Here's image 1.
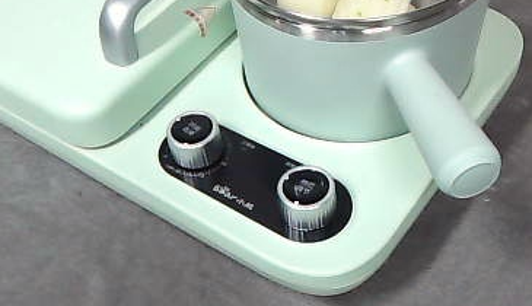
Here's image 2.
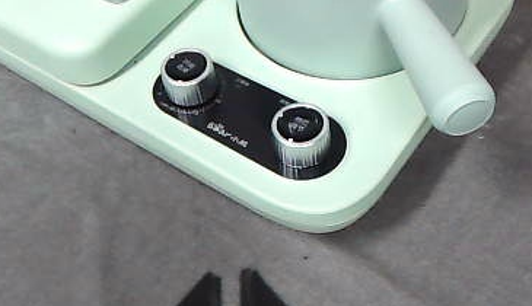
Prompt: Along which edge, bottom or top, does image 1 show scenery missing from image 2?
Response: top

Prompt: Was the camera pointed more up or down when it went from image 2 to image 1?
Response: up

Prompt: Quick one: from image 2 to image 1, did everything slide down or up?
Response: down

